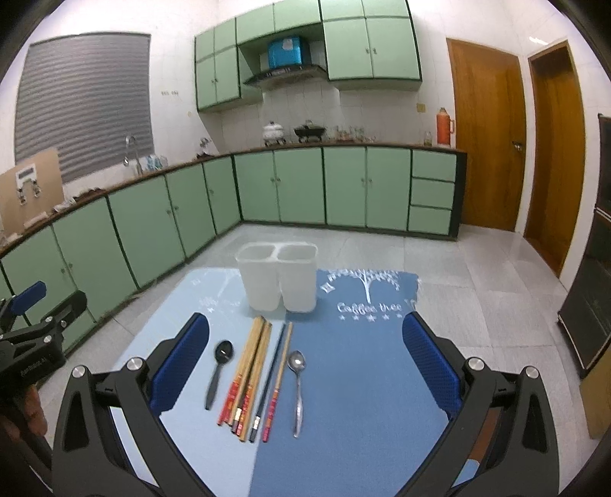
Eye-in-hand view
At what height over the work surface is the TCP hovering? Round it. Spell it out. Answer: Twenty-three centimetres.
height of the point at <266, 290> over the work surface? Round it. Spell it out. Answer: Five centimetres.
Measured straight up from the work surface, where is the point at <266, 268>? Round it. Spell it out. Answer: Ten centimetres.
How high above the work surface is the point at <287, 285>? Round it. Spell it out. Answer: Seven centimetres.
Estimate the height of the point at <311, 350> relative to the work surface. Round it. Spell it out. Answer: Zero centimetres.
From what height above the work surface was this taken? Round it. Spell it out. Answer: Thirty-two centimetres.
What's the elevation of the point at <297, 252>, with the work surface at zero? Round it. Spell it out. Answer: Eleven centimetres.
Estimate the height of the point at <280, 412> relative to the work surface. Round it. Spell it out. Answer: Zero centimetres.
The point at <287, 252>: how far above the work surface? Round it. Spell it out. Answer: Eleven centimetres.
